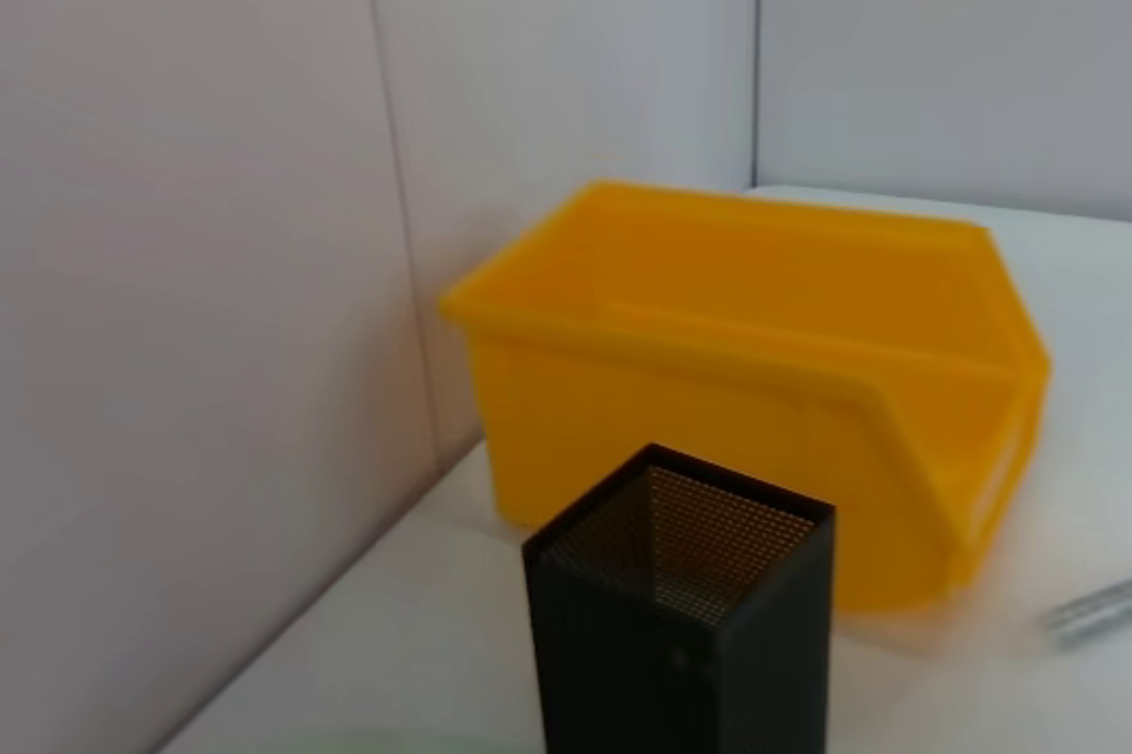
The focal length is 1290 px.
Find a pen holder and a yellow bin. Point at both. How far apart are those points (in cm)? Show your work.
Pen holder: at (678, 587), depth ≈ 45.5 cm
Yellow bin: at (801, 396), depth ≈ 46.7 cm
Difference in the image plane ≈ 8.2 cm
Depth difference = 46.7 − 45.5 = 1.2 cm
Distance = √(difference in the image plane² + depth difference²) = √(8.2² + 1.2²) = 8.3 cm
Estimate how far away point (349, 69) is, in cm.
52.7
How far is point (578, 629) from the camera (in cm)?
40.2
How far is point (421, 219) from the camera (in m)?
0.595
